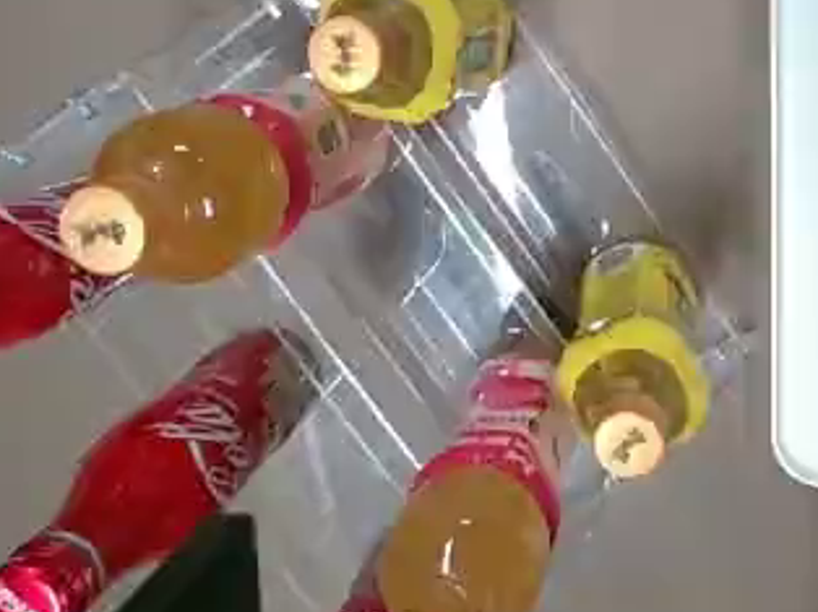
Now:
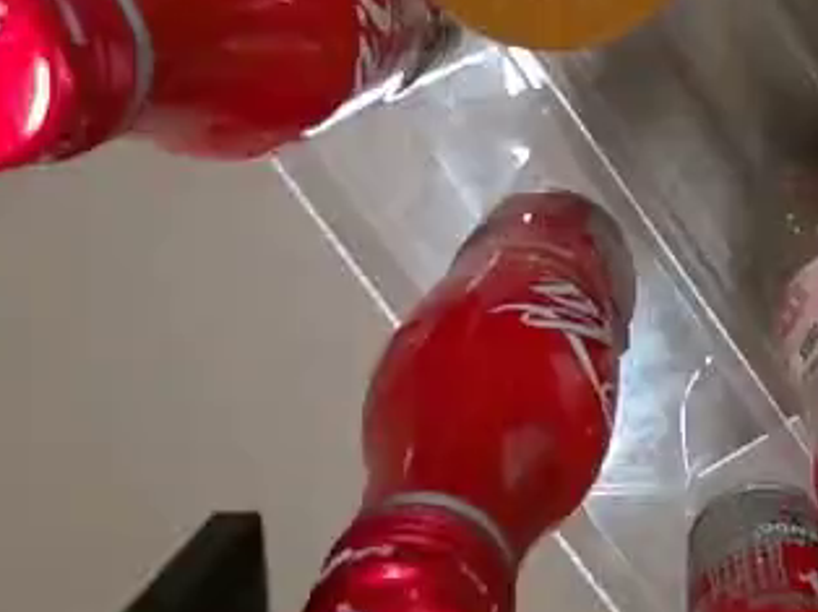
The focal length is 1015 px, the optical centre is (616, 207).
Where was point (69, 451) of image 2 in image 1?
out of view
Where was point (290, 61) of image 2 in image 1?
[17, 307]
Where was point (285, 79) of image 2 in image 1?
[14, 316]
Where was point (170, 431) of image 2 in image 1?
[64, 475]
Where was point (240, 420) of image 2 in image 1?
hidden
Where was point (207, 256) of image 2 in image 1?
[89, 346]
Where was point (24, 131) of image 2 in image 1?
out of view
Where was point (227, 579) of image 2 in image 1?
on the gripper
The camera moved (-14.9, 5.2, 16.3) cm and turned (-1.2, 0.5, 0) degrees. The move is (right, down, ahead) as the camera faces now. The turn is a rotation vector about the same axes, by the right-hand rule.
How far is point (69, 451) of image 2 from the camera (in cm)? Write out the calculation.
In image 1: out of view, so can't triangulate
Estimated depth ~ 51.1 cm
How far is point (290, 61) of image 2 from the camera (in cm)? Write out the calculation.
In image 1: (17, 307)
Lens distortion: small
With the camera's turn undone = (17, 307) rotated by (1.2, -0.5, 0) degrees = (6, 286)
Disparity in x = 6 - 290 = -284 px
Pixels from centre = 6 - 616 = -610 px
Depth = (focal length * move right - pixels from centre * move ahead) / disparity = (1015 * (-14.9) - (-610) * 16.3) / (-284) = (-15123.5 - (-9943)) / (-284) = -5180.5 / (-284) = 18.2 cm
